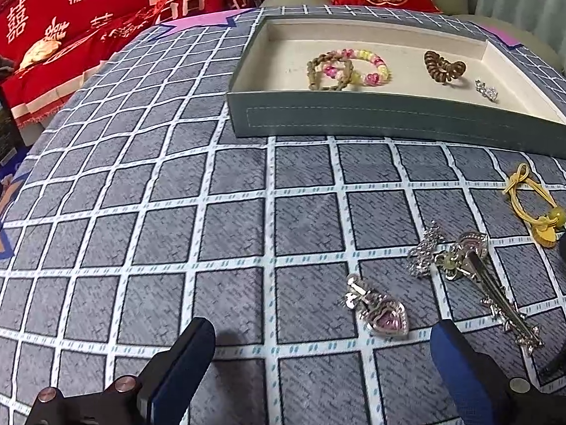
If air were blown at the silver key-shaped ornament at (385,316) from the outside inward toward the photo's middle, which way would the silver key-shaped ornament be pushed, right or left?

left

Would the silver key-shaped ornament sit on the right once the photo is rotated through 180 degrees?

no

